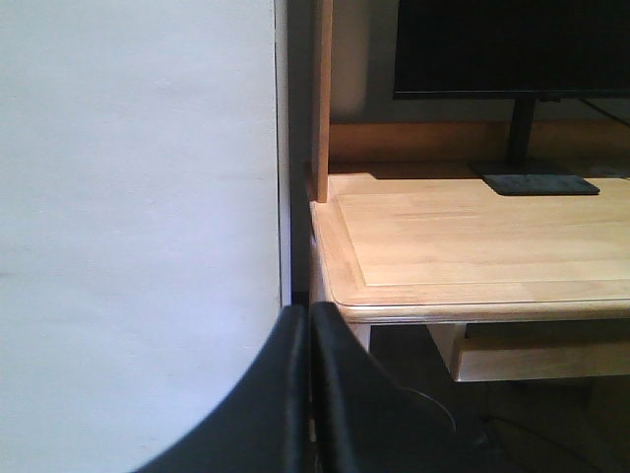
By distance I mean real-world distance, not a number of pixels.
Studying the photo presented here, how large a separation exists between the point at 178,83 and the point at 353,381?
27.02 inches

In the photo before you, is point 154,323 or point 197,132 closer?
point 197,132

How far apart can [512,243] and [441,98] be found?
0.29 metres

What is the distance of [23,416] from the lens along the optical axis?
92.7 centimetres

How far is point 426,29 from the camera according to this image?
2.509 ft

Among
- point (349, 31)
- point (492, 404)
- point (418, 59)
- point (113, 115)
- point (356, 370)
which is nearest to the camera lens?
point (356, 370)

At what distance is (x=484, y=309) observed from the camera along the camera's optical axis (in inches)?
20.58

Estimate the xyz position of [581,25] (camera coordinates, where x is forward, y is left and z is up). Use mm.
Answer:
(794, -448, 308)

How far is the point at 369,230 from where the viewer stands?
69.5cm

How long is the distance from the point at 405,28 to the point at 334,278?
428 millimetres

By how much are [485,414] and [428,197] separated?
33.23 inches

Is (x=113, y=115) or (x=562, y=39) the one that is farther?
(x=562, y=39)

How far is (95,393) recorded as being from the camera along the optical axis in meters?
0.91

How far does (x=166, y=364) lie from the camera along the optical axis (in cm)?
89.9

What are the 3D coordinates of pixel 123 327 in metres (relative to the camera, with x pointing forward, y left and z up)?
(0.864, 0.318, -0.198)

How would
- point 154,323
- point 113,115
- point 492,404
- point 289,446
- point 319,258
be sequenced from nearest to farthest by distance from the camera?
point 289,446 → point 319,258 → point 113,115 → point 154,323 → point 492,404

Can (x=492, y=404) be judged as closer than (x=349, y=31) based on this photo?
No

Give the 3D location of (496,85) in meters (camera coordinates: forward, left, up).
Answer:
(0.823, -0.323, 0.218)

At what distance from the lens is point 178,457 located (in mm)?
61

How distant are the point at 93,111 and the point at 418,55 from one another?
505mm

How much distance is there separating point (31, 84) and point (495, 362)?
71.0 cm

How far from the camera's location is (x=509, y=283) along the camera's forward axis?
1.845 ft

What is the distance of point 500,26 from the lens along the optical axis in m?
0.78
